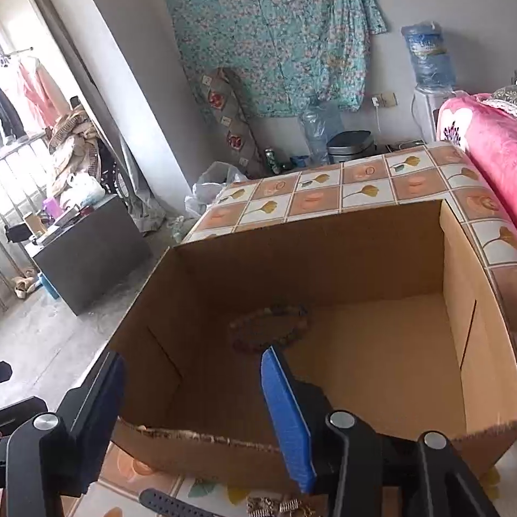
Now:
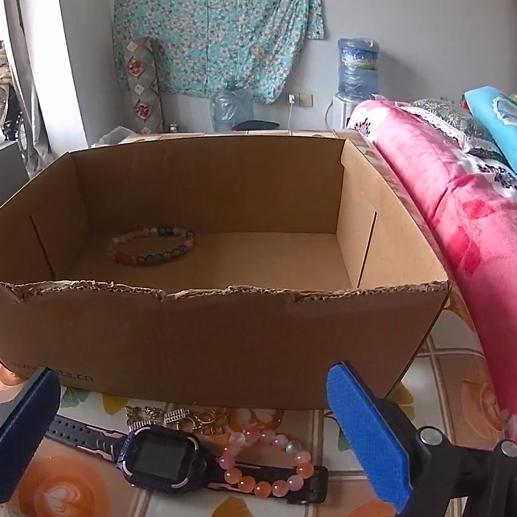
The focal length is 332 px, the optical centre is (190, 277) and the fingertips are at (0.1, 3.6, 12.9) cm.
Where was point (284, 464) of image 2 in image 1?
out of view
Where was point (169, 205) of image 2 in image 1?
[278, 286]
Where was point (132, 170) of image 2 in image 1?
[236, 259]
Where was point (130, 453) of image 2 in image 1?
out of view
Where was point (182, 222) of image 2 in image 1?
[294, 301]
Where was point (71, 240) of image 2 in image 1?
[190, 331]
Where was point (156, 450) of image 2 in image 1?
out of view
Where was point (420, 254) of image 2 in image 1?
[511, 371]
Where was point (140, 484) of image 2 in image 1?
out of view
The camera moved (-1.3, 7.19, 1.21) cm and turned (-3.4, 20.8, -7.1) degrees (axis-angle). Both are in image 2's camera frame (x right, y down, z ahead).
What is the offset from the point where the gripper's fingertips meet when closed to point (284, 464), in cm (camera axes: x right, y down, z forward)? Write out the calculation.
Match in image 1: out of view, so can't triangulate
Estimated depth ≈ 17.2 cm
Right of the camera ≈ 5.7 cm
Down from the camera ≈ 11.4 cm
From the fingertips = (right, down, depth) − fingertips = (5.7, 11.4, 17.2) − (0.1, 3.6, 12.9) = (5.6, 7.8, 4.3) cm
Between the fingers? no
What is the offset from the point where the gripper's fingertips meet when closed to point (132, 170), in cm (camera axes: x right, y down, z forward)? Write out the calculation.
Match in image 1: (236, 259)
Lens distortion: too large to triangulate
Estimated depth ≈ 34.0 cm
Right of the camera ≈ -6.2 cm
Down from the camera ≈ -11.5 cm
From the fingertips = (right, down, depth) − fingertips = (-6.2, -11.5, 34.0) − (0.1, 3.6, 12.9) = (-6.3, -15.1, 21.1) cm
Between the fingers? no
